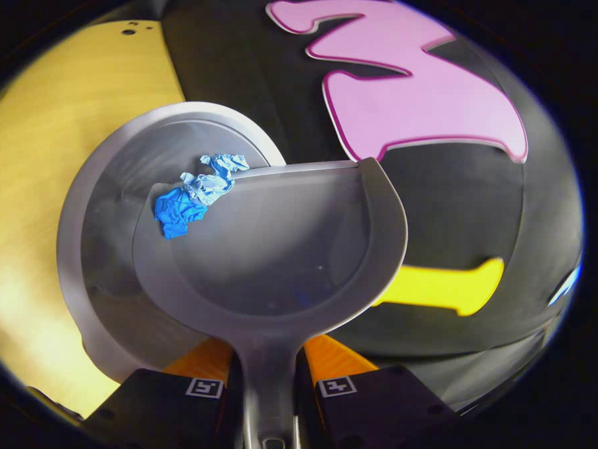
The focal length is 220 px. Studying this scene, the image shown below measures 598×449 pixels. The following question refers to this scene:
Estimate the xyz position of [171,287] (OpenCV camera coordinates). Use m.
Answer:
(-0.092, 0.053, 0.129)

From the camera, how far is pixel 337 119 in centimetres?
31.0

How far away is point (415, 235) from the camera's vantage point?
0.354 meters

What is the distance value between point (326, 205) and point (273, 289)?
0.295 ft

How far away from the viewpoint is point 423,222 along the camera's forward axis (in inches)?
13.36

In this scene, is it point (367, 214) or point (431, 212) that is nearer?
point (367, 214)

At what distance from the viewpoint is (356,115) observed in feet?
0.994

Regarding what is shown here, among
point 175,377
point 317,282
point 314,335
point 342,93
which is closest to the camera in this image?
point 175,377

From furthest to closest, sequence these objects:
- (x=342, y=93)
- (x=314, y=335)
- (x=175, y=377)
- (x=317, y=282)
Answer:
(x=342, y=93), (x=317, y=282), (x=314, y=335), (x=175, y=377)

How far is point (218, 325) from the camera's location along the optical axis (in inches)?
4.56

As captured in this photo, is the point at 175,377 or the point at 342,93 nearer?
the point at 175,377

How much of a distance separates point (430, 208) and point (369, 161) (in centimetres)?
21.8

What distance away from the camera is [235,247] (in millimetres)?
168

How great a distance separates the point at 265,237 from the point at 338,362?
12.2 centimetres

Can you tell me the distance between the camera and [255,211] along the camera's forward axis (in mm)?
180

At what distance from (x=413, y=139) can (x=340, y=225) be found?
266mm

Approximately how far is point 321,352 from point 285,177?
159mm

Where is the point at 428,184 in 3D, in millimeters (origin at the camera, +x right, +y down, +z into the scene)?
(230, -79, 317)

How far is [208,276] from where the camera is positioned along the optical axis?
15.3cm

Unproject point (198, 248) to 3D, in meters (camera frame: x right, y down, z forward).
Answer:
(-0.084, 0.023, 0.162)

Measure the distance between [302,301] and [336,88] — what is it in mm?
353

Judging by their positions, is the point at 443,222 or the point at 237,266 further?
the point at 443,222

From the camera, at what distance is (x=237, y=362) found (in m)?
0.081
